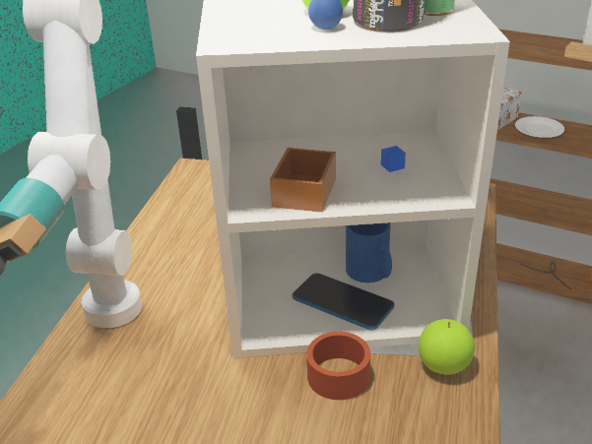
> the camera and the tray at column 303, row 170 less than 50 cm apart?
Nope
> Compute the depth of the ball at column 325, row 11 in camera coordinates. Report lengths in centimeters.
~85.8 cm
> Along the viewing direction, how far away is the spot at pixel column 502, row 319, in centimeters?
~250.4 cm
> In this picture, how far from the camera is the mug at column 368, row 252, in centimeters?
~116.7 cm
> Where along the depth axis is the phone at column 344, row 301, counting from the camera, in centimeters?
~115.0 cm
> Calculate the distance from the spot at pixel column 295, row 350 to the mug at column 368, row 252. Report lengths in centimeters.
~20.9 cm
